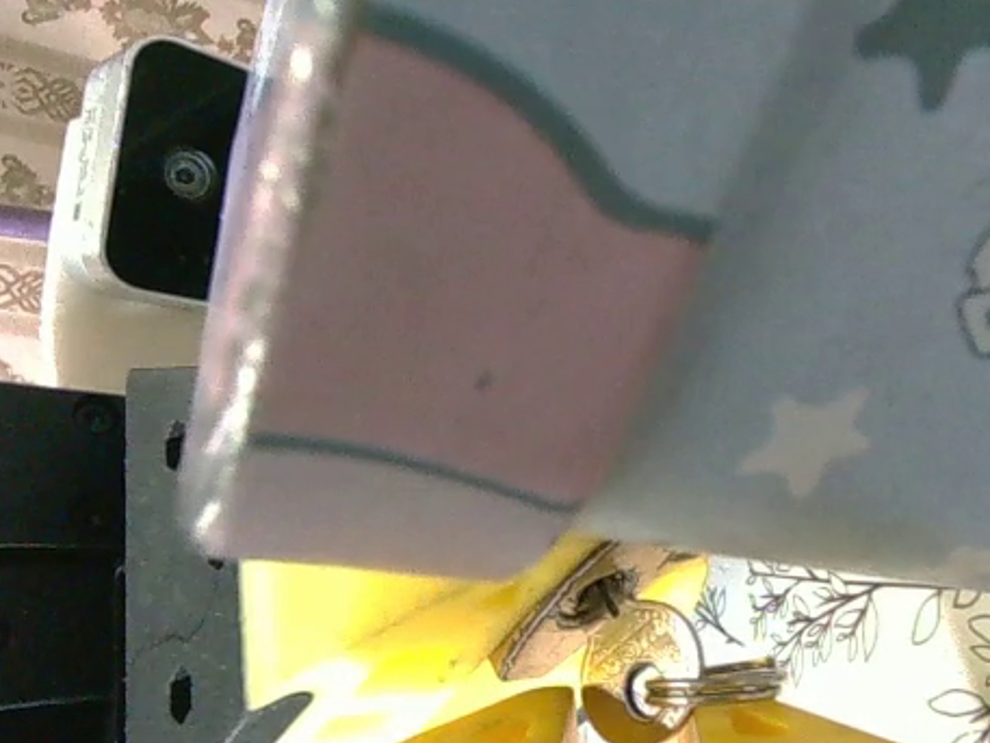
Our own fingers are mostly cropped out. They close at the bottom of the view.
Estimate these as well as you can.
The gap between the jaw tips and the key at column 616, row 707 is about 0.4 inches.
